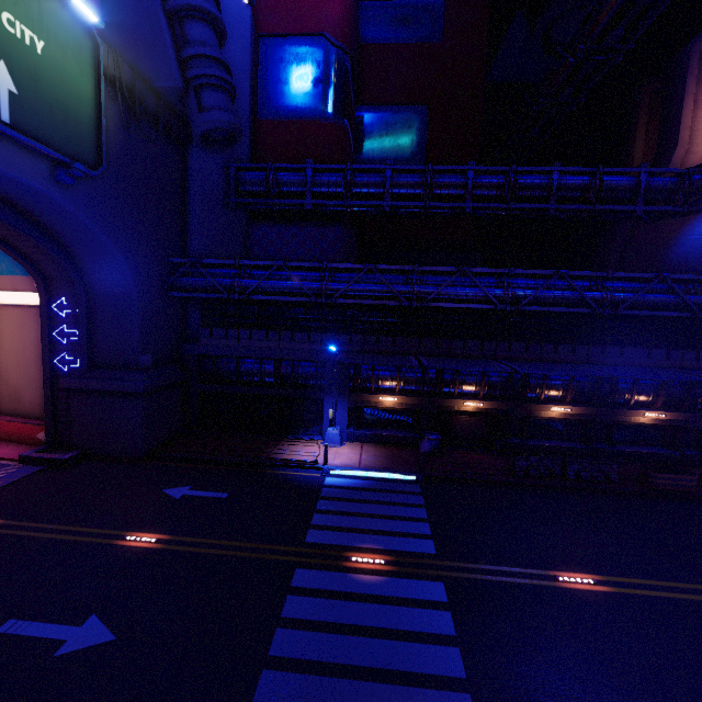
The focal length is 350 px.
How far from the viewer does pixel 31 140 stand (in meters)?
11.4

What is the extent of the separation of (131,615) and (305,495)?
24.4ft

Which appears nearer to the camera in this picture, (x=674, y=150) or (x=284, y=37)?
(x=284, y=37)

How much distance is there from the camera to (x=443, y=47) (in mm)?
30000

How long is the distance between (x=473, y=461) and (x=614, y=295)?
11513 millimetres

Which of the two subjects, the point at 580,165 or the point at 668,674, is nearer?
the point at 668,674

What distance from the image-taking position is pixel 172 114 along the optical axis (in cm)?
1948

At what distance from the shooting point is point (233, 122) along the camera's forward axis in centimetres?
1823

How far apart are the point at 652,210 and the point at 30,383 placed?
3733cm

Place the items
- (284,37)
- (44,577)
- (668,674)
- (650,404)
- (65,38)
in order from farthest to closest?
(284,37) > (650,404) > (65,38) > (44,577) > (668,674)

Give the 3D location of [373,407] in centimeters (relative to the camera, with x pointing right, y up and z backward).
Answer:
(141, -354, -2200)

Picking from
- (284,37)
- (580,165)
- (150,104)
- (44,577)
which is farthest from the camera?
(580,165)

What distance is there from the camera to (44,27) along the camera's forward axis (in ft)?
38.8

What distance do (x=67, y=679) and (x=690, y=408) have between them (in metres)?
29.6

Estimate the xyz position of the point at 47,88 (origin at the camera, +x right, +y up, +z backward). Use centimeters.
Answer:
(-1040, 900, -1203)

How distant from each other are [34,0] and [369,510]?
70.1 ft

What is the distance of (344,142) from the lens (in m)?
24.8

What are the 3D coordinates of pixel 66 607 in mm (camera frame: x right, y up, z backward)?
(-7527, -6772, -9281)

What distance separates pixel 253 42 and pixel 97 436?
2660 cm

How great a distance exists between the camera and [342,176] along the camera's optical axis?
22.3m

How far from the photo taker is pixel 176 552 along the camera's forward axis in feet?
37.9

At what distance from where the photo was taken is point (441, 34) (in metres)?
30.2

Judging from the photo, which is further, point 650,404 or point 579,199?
point 579,199
